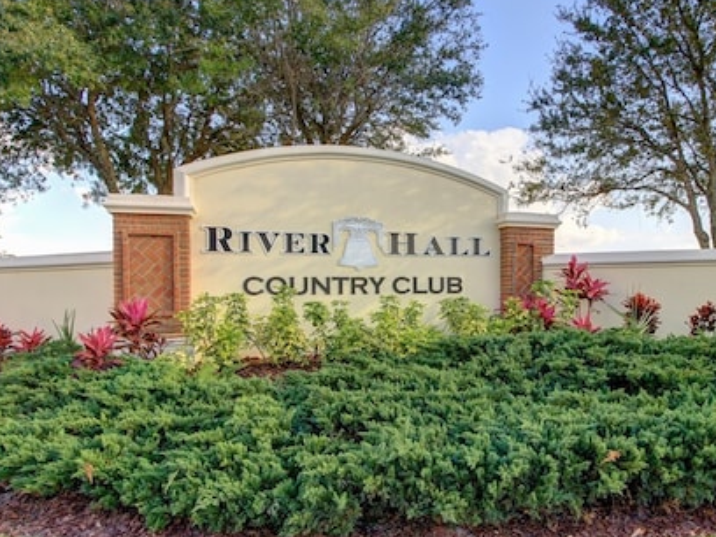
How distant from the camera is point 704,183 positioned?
43.7 ft

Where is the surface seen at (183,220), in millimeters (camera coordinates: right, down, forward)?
(-2094, -573, 6688)

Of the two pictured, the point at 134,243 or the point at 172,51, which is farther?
the point at 172,51

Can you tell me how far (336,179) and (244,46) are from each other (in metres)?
7.09

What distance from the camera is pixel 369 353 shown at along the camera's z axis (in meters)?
5.21

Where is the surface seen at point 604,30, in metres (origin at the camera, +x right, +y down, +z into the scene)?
(6.50, -6.23, 13.01)

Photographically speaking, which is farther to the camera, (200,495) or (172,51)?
(172,51)

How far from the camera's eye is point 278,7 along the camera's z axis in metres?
12.0

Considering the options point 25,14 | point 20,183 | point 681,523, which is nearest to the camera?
point 681,523

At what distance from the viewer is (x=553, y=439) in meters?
2.83

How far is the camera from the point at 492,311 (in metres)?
7.60

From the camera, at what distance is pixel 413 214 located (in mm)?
7390

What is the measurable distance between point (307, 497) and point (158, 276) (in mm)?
4605

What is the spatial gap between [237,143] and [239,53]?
2.61 meters

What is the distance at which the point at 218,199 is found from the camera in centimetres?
691

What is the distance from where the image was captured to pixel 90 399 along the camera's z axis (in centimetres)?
427

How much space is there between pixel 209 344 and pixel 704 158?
45.3ft

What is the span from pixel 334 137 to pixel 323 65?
68.9 inches

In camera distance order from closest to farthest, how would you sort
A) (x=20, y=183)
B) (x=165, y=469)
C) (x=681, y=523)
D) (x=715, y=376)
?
1. (x=681, y=523)
2. (x=165, y=469)
3. (x=715, y=376)
4. (x=20, y=183)

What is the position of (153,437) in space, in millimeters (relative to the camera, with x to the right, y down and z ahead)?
(-1347, 1146, 3591)

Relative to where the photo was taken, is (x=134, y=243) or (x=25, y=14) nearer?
(x=134, y=243)

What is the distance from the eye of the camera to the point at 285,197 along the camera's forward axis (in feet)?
23.2

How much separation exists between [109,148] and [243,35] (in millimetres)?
4668
